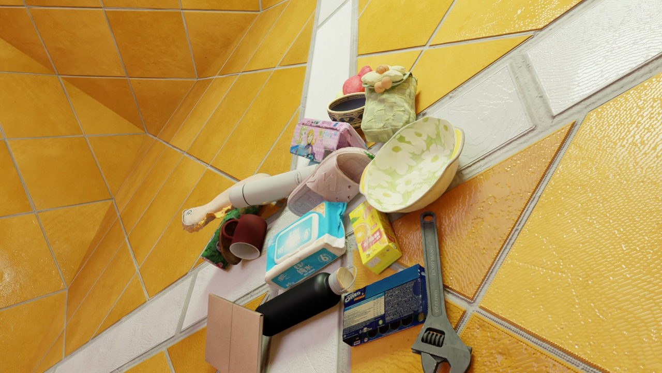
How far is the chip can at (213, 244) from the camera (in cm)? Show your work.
Edge pixels: (254, 206), (219, 268)
Actual size across the line of sight ≈ 18.6 cm
Size in pixels = sqrt((254 - 219)^2 + (268 - 206)^2) = 71 px
Focal length ≈ 470 px
Distance from the camera = focal length * actual size / size in pixels = 470 * 18.6 / 71 = 123.1 cm
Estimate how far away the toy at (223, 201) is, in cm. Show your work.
Edge pixels: (182, 223), (269, 176)
Actual size across the line of sight ≈ 23.8 cm
Size in pixels = sqrt((269 - 182)^2 + (223 - 176)^2) = 99 px
Distance from the camera = focal length * actual size / size in pixels = 470 * 23.8 / 99 = 113.0 cm
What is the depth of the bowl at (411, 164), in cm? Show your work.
Edge pixels: (449, 122), (379, 211)
Actual size across the line of sight ≈ 19.1 cm
Size in pixels = sqrt((449 - 379)^2 + (211 - 122)^2) = 113 px
Distance from the camera = focal length * actual size / size in pixels = 470 * 19.1 / 113 = 79.4 cm
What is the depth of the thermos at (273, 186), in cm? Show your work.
Edge pixels: (229, 192), (316, 167)
Actual size across the line of sight ≈ 20.1 cm
Size in pixels = sqrt((316 - 229)^2 + (192 - 167)^2) = 91 px
Distance from the camera = focal length * actual size / size in pixels = 470 * 20.1 / 91 = 103.8 cm
